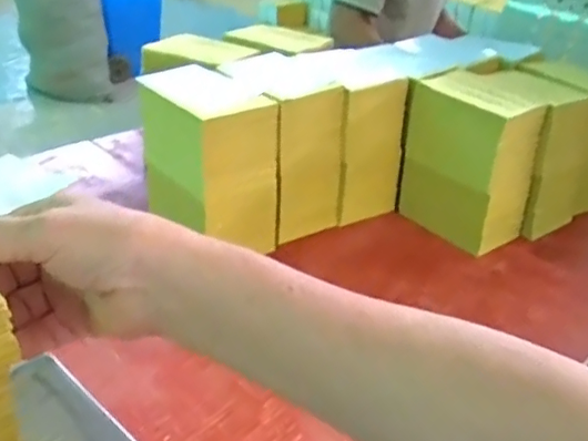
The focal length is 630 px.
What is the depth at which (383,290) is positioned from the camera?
81.4 cm

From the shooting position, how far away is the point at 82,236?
299 millimetres

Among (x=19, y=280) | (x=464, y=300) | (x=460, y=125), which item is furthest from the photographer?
(x=460, y=125)

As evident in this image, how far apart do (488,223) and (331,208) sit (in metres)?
0.243

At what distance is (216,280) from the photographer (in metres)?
0.304

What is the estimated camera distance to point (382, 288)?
2.686ft

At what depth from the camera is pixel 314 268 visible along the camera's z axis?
89.9 cm

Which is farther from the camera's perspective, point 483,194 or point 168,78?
point 483,194

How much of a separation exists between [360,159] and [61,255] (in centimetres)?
74.9

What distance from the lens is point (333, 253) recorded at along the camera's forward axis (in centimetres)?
92.1

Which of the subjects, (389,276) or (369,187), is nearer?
(389,276)

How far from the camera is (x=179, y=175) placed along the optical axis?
828mm

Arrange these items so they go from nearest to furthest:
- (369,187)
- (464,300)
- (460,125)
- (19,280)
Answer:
(19,280)
(464,300)
(460,125)
(369,187)

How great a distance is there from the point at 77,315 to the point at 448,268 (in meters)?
0.568

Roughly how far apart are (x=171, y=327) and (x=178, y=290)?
0.023 metres

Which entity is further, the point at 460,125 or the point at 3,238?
the point at 460,125

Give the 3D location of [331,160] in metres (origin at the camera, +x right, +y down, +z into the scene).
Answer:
(0.054, -0.088, 0.918)

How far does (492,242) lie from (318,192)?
11.05 inches

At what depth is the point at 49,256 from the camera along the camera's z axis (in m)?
0.302

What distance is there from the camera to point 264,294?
1.002 ft

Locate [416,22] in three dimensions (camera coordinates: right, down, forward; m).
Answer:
(0.305, -0.493, 1.561)

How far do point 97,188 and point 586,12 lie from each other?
0.932m

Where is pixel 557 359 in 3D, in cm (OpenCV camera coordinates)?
(12.4, 6.5, 29.5)
